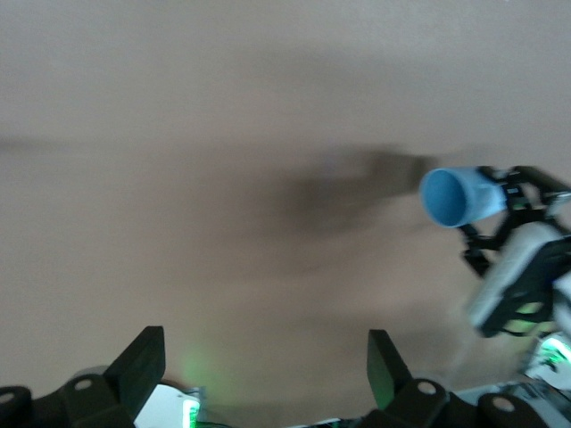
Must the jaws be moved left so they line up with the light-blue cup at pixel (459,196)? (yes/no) no
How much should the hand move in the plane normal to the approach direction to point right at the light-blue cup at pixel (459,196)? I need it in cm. 23.1 cm to the right, then 6.5 cm up
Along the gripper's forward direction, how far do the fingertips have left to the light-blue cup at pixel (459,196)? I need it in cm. 28.8 cm
